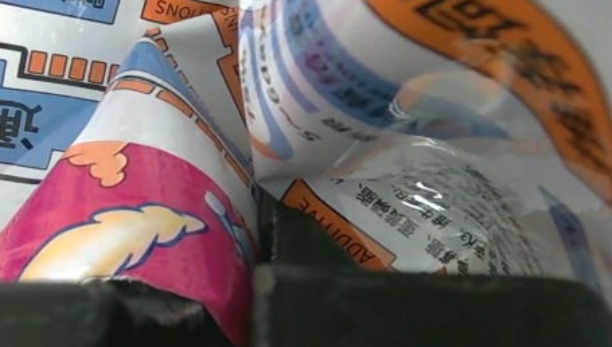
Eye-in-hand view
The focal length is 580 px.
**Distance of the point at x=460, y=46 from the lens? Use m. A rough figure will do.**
0.05 m

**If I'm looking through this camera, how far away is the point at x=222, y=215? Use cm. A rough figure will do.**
10 cm

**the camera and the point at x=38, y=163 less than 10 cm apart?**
No

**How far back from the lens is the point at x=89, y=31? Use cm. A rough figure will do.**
16 cm

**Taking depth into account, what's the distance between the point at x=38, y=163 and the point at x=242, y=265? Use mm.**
108 mm

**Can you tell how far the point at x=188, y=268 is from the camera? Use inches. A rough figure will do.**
3 in

